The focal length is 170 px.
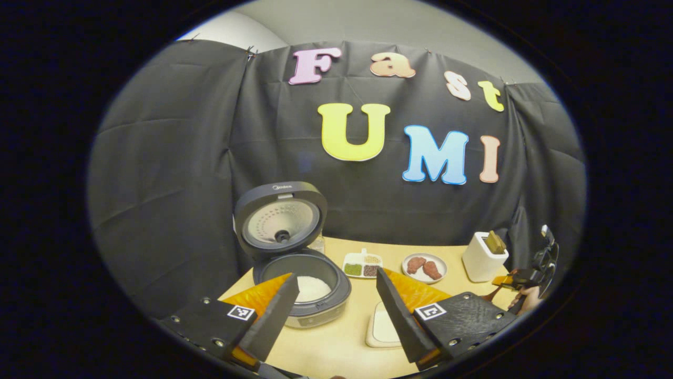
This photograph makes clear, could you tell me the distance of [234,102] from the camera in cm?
76.4

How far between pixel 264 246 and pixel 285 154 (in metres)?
0.588

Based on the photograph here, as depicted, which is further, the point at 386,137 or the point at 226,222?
the point at 226,222

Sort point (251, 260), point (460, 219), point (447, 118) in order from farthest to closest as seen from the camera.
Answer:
point (251, 260), point (460, 219), point (447, 118)

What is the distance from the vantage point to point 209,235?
0.712m

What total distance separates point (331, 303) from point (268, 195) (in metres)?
0.313

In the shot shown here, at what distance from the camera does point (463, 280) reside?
48.1 centimetres

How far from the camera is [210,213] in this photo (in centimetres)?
72.9

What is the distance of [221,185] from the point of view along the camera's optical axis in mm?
795

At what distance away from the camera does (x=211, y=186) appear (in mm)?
733

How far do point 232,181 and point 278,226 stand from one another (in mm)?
666

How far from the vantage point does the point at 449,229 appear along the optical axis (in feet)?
2.616

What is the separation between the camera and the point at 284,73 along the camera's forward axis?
2.413ft

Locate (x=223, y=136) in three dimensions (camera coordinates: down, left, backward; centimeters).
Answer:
(-38.2, 66.8, -75.7)

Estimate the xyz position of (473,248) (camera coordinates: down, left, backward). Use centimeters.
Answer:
(28.1, -61.3, -53.4)

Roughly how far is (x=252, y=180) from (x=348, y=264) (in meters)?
0.733

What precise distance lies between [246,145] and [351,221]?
77.1 centimetres

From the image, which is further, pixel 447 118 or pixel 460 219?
pixel 460 219

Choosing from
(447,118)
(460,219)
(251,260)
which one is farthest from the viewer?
(251,260)

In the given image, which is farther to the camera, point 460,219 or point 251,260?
point 251,260

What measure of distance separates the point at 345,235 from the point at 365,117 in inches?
27.98

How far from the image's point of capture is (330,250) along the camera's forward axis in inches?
31.08

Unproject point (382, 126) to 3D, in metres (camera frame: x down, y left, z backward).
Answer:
(-0.372, -0.218, -0.739)
